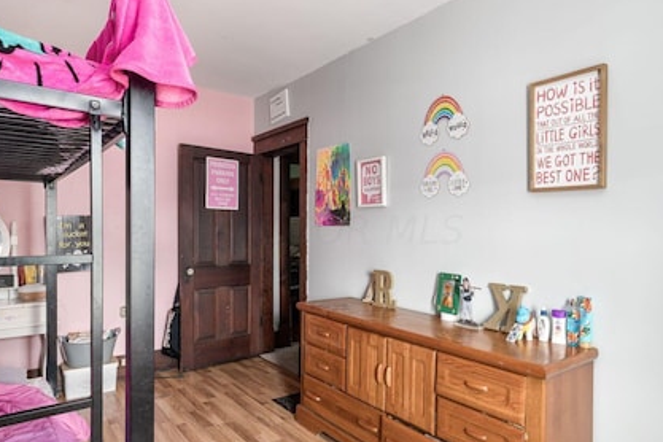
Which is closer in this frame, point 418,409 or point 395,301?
point 418,409

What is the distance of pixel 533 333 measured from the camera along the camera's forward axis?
6.50ft

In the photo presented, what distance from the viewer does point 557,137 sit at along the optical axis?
1979 mm

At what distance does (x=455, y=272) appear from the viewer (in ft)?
8.07

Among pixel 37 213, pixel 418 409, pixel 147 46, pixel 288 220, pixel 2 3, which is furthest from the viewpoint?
pixel 288 220

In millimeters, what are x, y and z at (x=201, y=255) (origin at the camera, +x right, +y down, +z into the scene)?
(-1168, 313, 4144)

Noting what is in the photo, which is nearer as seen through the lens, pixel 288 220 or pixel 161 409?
pixel 161 409

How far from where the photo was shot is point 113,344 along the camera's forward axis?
3720 millimetres

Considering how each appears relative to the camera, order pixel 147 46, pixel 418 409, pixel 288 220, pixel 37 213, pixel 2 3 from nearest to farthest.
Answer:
1. pixel 147 46
2. pixel 418 409
3. pixel 2 3
4. pixel 37 213
5. pixel 288 220

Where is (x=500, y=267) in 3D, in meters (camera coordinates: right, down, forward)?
(0.86, 0.24, 2.23)

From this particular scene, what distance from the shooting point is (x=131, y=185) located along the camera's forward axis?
3.82ft

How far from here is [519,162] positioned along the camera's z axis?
7.05 ft

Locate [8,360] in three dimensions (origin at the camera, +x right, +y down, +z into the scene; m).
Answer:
(-2.56, 1.11, 3.73)

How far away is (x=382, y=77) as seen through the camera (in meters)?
3.00

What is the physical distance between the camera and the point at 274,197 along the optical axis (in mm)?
4601

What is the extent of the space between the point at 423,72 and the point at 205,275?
8.63 ft

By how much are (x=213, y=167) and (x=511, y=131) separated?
9.30 ft

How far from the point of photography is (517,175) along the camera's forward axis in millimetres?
2157

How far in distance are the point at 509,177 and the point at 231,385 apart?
2.72 metres

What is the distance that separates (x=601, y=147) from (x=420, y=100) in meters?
1.15

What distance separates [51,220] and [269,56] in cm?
186

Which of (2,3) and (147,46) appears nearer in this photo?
(147,46)

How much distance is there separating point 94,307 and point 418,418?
60.6 inches
